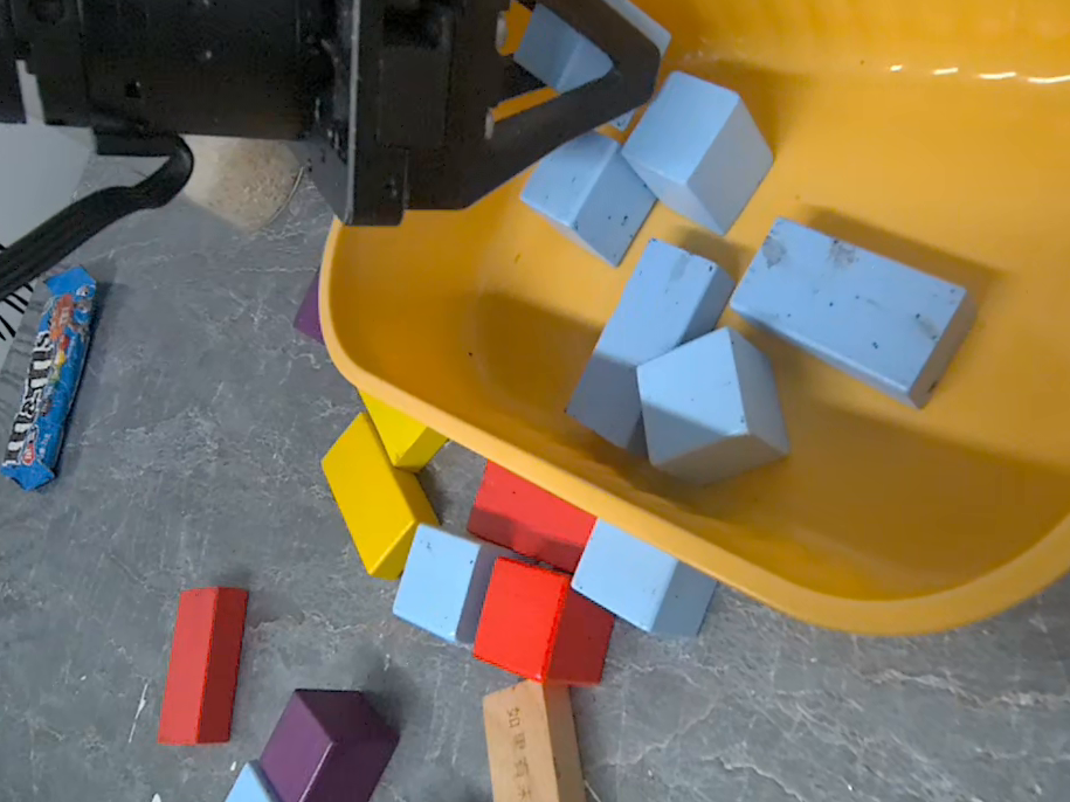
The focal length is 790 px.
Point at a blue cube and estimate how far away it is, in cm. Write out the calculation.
Location: (701, 158)
Edges: (644, 114), (758, 185)
Size in the image = √((758 - 644)² + (185 - 114)²) = 134 px
Physical size ≈ 4.1 cm
Distance = focal length × physical size / size in the image = 790 × 4.1 / 134 = 24.2 cm
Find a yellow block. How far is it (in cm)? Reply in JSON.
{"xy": [381, 499], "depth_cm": 29.8}
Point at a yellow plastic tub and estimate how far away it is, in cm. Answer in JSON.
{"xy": [1005, 12], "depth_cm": 20.5}
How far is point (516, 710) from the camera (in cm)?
24.2
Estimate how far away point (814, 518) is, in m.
0.22
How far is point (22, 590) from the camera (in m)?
0.46
